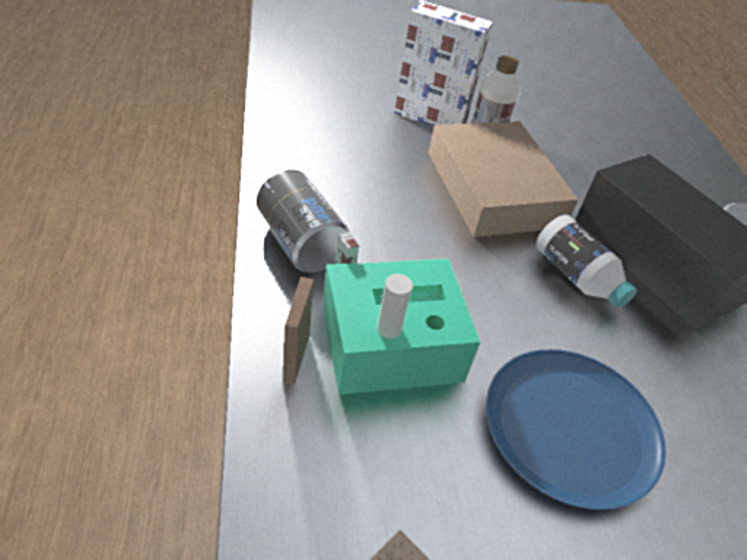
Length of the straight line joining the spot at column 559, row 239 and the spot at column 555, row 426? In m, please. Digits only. 0.24
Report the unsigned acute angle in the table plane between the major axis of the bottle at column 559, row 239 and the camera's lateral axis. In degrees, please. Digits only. 58
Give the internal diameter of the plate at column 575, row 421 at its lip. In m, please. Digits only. 0.17
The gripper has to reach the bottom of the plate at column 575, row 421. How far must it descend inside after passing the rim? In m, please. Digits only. 0.01
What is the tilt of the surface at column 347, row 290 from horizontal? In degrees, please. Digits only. 0
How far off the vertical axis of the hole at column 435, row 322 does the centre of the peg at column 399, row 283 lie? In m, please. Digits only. 0.05
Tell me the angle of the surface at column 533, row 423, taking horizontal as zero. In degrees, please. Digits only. 0
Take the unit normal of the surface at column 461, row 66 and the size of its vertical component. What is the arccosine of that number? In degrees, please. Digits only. 90
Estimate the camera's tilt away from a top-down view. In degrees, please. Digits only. 44
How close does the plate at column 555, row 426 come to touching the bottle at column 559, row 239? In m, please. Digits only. 0.08
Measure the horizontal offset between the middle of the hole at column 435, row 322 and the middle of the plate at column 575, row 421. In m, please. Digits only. 0.16
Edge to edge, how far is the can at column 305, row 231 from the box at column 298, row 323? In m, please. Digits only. 0.08
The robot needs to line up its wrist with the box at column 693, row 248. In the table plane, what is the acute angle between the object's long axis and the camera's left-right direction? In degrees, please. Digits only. 59
